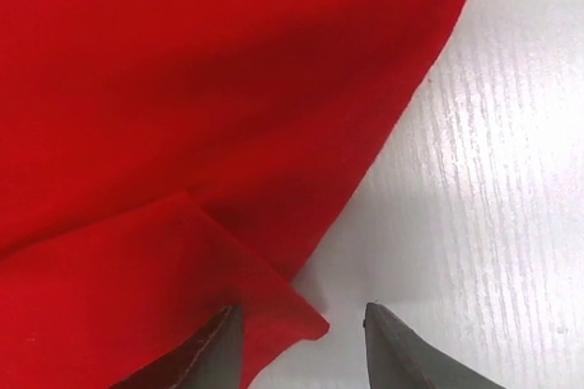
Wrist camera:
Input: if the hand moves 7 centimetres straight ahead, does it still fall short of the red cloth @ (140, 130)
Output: nope
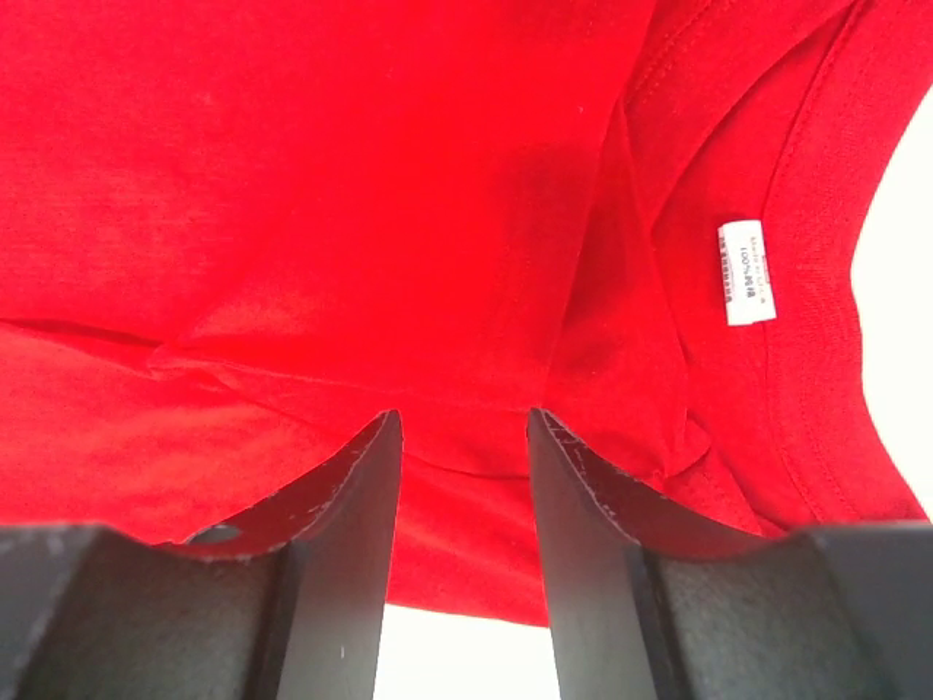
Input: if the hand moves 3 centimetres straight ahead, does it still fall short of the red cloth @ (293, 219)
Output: yep
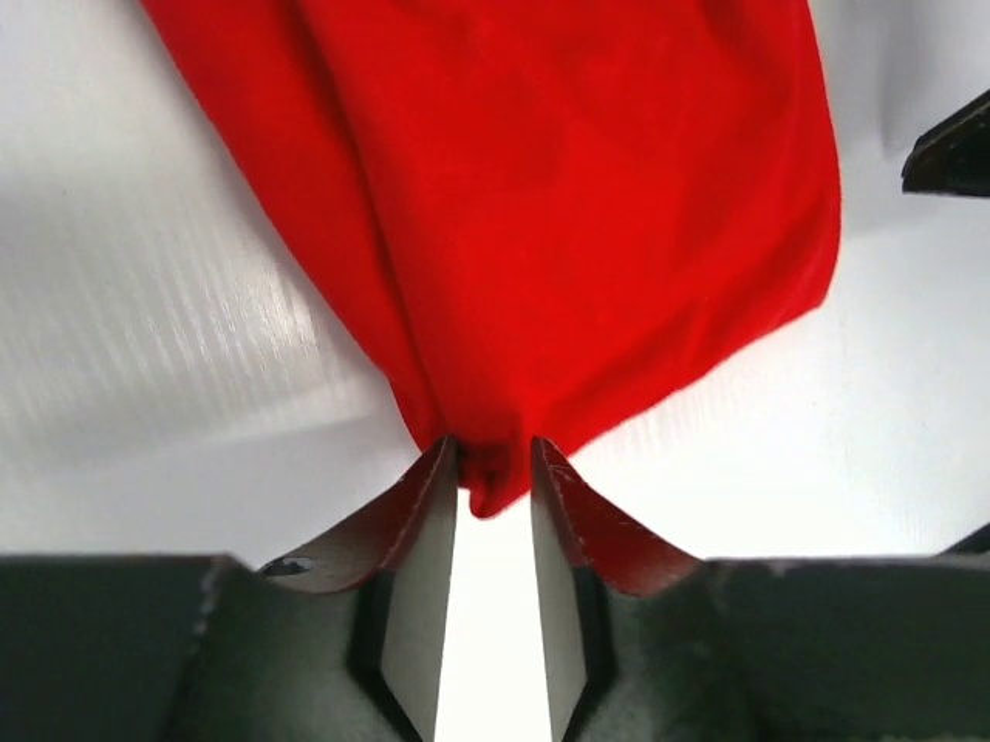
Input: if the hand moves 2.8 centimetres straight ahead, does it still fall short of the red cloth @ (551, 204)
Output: yep
